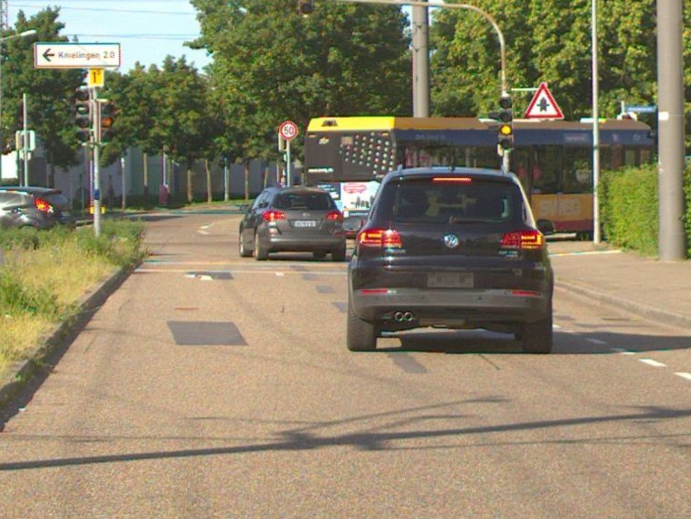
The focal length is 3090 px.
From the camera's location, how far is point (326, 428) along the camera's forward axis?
742 inches

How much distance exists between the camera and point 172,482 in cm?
1550

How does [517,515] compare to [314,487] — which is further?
[314,487]

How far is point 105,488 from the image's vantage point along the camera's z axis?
14976mm

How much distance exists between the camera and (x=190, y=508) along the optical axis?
14.2 metres

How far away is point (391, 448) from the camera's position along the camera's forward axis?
17518 mm

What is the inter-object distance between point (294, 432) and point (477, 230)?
27.3 feet

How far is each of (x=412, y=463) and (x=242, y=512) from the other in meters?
2.79

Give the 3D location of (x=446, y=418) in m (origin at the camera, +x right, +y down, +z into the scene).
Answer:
(0.64, 1.00, 19.67)

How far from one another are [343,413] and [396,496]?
5.33 m

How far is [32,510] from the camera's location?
14.0m

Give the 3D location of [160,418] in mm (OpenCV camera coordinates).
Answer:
(-1153, 982, 19287)

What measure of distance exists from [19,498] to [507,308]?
12753 mm

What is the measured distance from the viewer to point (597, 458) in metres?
17.1

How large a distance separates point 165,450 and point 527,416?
11.9 ft

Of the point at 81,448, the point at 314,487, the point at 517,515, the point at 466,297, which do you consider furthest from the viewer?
the point at 466,297

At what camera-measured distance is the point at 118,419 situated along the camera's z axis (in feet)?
63.1

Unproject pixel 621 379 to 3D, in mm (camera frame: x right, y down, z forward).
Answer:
(2146, 920, 24027)

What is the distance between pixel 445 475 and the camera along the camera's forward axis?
637 inches

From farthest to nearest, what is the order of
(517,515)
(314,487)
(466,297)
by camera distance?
(466,297), (314,487), (517,515)

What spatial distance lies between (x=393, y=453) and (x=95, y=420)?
2.64 m

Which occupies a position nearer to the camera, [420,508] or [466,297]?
[420,508]
